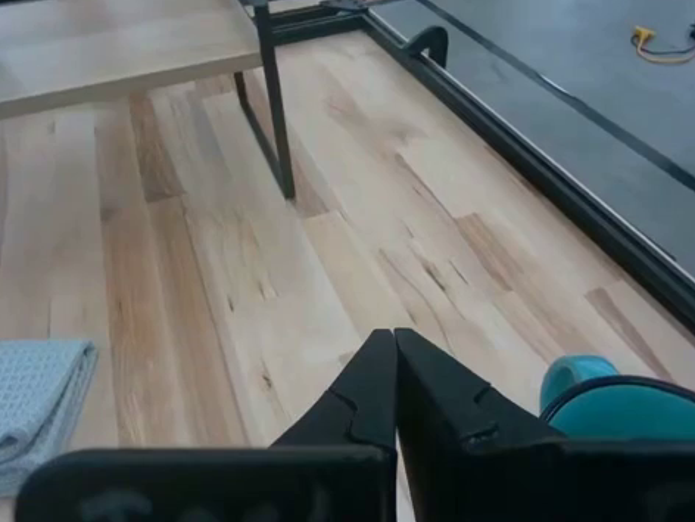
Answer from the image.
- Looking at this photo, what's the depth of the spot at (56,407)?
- 12.1 inches
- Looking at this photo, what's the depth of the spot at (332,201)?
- 18.1 inches
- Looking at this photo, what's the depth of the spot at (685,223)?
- 64.3 inches
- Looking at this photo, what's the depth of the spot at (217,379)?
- 13.2 inches
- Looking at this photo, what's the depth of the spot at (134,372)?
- 13.4 inches
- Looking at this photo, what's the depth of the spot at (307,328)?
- 14.3 inches
